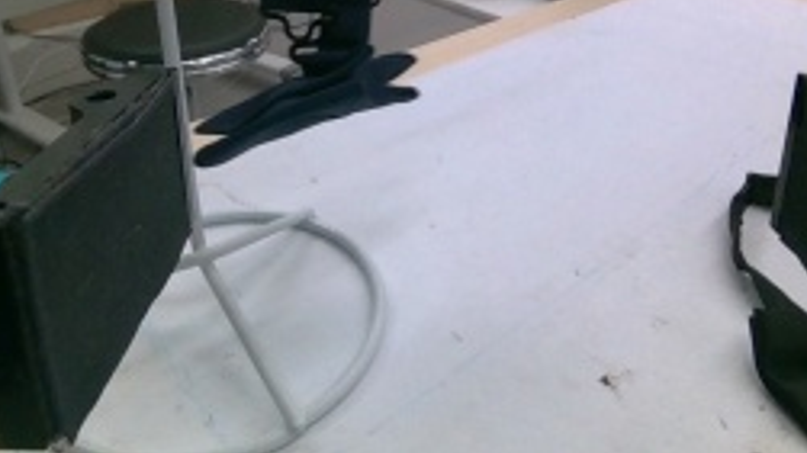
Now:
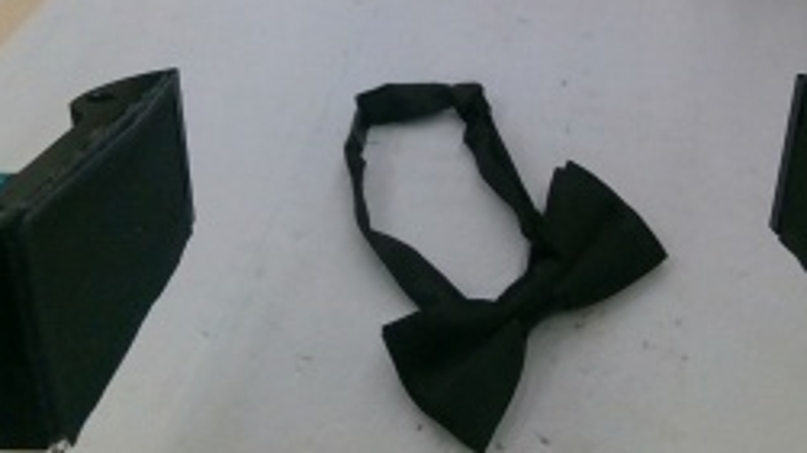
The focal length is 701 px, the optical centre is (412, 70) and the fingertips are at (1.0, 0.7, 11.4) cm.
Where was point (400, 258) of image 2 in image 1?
[767, 290]
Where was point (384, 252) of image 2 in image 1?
[756, 280]
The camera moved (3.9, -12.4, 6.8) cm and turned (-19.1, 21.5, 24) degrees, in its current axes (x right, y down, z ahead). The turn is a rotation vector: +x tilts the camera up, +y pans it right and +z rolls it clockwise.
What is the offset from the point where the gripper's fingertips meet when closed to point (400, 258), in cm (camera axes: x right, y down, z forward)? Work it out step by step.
Match in image 1: (767, 290)
Lens distortion: small
Corrected for the turn = (767, 290) rotated by (19.1, -21.5, -24) degrees = (483, -48)
Shift in y = -48 - 258 = -306 px
Pixels from centre = -48 - 70 = -118 px
Depth = (focal length * move down - pixels from centre * move ahead) / shift = (701 * (-12.4) - (-118) * 6.8) / (-306) = (-8692.4 - (-802.4)) / (-306) = -7890 / (-306) = 25.8 cm
Right of the camera = (x - centre x) * depth / focal length = (400 - 412) * 25.8 / 701 = -0.4 cm
Down from the camera = (y - centre y) * depth / focal length = (258 - 70) * 25.8 / 701 = 6.9 cm
From the fingertips = (right, down, depth) - fingertips = (-0.4, 6.9, 25.8) - (1.0, 0.7, 11.4) = (-1.4, 6.2, 14.4) cm
Would closing now pinch that exact spot? no
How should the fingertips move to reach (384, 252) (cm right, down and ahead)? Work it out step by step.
Match in image 1: (756, 280)
Lens distortion: small
Corrected for the turn = (756, 280) rotated by (19.1, -21.5, -24) degrees = (473, -52)
Shift in y = -52 - 252 = -304 px
Pixels from centre = -52 - 70 = -122 px
Depth = (focal length * move down - pixels from centre * move ahead) / shift = (701 * (-12.4) - (-122) * 6.8) / (-304) = (-8692.4 - (-829.6)) / (-304) = -7862.8 / (-304) = 25.9 cm
Right of the camera = (x - centre x) * depth / focal length = (384 - 412) * 25.9 / 701 = -1.0 cm
Down from the camera = (y - centre y) * depth / focal length = (252 - 70) * 25.9 / 701 = 6.7 cm
From the fingertips = (right, down, depth) - fingertips = (-1.0, 6.7, 25.9) - (1.0, 0.7, 11.4) = (-2.0, 6.0, 14.5) cm
Would closing now pinch that exact spot? no
